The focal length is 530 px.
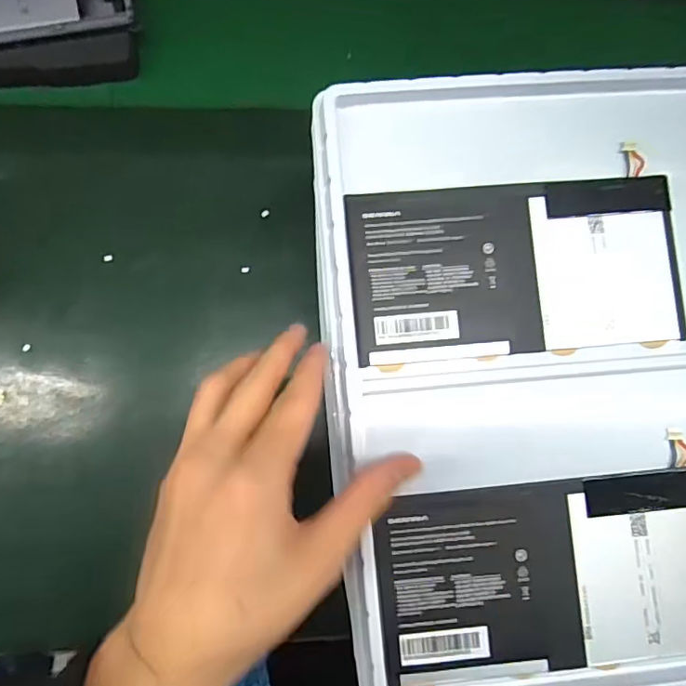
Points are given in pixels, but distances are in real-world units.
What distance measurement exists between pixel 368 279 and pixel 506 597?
17.4 centimetres

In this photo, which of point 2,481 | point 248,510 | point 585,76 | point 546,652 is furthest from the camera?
point 2,481

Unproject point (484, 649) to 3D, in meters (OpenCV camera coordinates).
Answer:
(0.069, 0.150, 0.253)

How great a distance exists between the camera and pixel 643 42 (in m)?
0.538

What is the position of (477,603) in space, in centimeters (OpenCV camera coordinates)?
(6.7, 12.9, 25.7)

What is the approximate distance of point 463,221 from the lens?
284 mm

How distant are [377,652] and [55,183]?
382 millimetres

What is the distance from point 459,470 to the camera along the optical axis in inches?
10.50

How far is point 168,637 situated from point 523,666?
0.174 meters

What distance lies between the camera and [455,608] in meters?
0.257

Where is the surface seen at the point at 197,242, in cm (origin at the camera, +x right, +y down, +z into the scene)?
(-11.0, -7.6, 40.6)

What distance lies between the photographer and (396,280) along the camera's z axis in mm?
279

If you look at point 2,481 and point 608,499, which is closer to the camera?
point 608,499

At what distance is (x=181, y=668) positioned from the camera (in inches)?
8.11

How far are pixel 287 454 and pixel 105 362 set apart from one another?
0.222 m

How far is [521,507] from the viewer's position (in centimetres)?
26.7

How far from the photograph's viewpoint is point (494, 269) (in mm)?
281

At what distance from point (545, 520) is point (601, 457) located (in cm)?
4.5

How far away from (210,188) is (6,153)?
0.149 m

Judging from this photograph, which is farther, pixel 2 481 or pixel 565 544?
pixel 2 481

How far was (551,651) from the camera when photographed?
254 mm

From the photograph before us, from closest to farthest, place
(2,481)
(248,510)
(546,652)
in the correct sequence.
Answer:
(248,510) → (546,652) → (2,481)

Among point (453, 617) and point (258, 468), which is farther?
point (453, 617)
